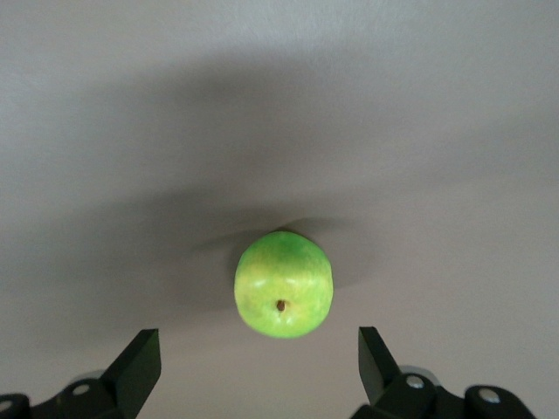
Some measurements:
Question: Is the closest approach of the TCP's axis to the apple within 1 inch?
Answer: yes

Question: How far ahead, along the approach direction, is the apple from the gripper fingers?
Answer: 3.5 inches

